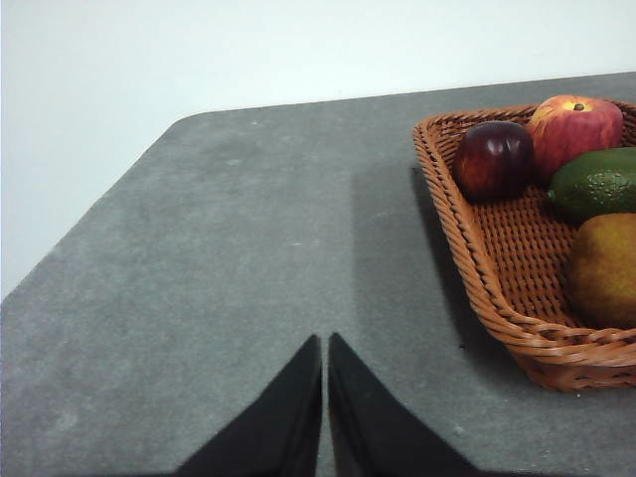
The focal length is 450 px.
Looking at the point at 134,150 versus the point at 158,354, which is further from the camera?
the point at 134,150

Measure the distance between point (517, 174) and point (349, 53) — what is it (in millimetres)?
404

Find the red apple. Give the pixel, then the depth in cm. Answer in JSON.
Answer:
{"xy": [576, 123], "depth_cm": 33.9}

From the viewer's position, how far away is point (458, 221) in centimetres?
27.8

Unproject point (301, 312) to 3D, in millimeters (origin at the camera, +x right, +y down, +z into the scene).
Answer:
(-16, 49, 303)

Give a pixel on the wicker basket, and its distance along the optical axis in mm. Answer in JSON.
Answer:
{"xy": [497, 299], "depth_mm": 209}

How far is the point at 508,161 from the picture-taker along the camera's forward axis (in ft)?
1.128

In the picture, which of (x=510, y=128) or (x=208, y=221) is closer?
(x=510, y=128)

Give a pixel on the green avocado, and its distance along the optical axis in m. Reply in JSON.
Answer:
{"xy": [596, 183], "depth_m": 0.306}

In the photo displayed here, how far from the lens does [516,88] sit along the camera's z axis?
665mm

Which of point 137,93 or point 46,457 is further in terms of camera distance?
point 137,93

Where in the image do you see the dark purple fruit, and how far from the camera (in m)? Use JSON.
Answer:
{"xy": [494, 160], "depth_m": 0.342}

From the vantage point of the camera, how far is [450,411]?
9.04 inches

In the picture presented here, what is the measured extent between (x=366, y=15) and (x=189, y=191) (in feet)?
1.216

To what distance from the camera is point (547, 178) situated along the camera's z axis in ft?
1.200

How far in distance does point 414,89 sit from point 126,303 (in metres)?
0.538

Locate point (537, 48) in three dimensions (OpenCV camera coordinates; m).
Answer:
(0.309, -0.279, 0.663)

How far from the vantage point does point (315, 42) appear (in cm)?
66.1

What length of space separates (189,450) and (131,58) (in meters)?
0.633

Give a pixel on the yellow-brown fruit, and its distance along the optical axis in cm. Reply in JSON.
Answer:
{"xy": [603, 271], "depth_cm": 24.1}

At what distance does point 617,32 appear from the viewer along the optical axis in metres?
0.652

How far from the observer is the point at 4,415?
25.5 centimetres
